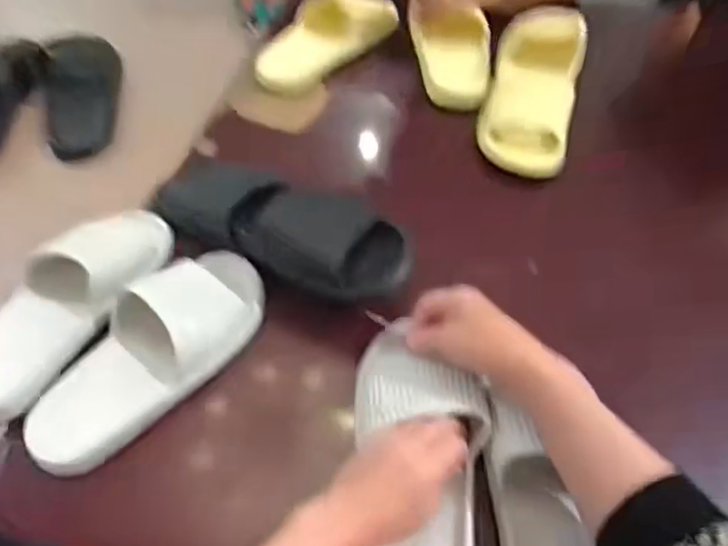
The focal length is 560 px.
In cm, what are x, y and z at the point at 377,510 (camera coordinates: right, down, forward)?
(0.9, 17.7, 40.4)

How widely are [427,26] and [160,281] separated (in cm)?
54.7

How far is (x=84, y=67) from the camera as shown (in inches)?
33.34

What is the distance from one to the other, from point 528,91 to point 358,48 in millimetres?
293

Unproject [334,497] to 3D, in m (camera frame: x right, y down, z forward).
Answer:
(-0.023, 0.170, 0.410)

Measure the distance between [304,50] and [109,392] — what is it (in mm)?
587

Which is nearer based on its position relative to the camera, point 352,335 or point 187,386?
point 187,386

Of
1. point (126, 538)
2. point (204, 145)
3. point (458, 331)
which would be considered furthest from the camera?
point (204, 145)

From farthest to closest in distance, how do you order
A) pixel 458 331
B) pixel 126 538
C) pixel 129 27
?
pixel 129 27 → pixel 126 538 → pixel 458 331

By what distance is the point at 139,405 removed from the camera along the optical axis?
0.504 m

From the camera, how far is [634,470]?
14.57 inches

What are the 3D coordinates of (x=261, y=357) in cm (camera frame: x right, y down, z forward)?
(-11.1, 9.2, 59.1)

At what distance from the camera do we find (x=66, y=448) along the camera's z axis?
0.481m

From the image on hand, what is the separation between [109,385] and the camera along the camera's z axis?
505 millimetres

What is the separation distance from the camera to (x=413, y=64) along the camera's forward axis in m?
0.894

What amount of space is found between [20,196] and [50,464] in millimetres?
404

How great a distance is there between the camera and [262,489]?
0.567 meters

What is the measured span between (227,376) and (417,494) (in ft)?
0.843

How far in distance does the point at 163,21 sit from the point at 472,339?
98.2 cm

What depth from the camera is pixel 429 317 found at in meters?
0.492

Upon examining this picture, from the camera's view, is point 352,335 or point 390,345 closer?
point 390,345

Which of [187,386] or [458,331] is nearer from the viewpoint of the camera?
[458,331]

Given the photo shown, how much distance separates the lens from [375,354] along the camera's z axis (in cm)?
52.8
